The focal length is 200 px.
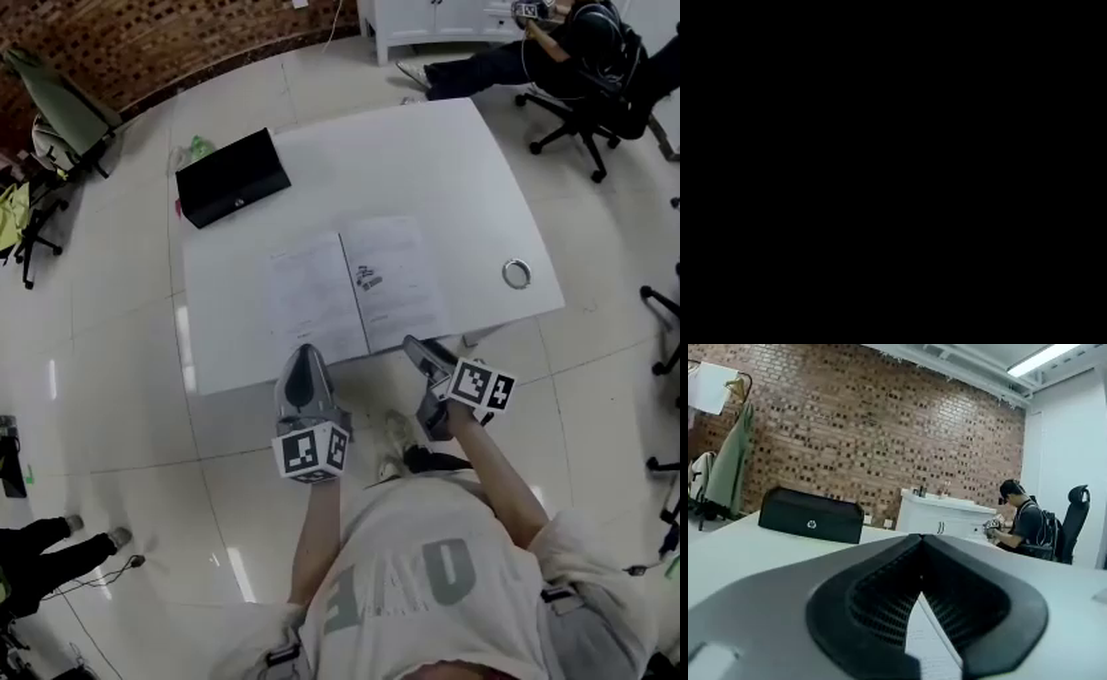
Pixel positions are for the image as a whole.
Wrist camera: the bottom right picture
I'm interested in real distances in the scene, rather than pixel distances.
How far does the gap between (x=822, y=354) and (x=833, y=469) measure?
1388 mm

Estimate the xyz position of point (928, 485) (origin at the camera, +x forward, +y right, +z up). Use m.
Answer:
(2.389, 0.381, 0.309)

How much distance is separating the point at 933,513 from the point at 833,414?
1.546 metres

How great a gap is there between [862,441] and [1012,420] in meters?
2.300

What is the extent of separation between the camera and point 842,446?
2.083 meters

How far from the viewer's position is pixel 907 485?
2.335 metres

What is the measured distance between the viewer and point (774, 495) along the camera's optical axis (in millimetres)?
461

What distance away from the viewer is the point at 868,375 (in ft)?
6.384

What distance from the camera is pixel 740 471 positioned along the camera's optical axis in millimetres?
1662

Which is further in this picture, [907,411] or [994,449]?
[994,449]

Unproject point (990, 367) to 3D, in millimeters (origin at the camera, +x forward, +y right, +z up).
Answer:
(1855, 1192, 1782)

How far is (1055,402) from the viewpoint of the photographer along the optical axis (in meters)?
1.948

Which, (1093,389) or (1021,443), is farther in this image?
(1021,443)

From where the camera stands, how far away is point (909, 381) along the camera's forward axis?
2.057 metres

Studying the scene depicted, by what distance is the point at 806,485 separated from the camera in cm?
210.2

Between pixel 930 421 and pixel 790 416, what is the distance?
166.9cm

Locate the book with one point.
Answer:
(936, 662)
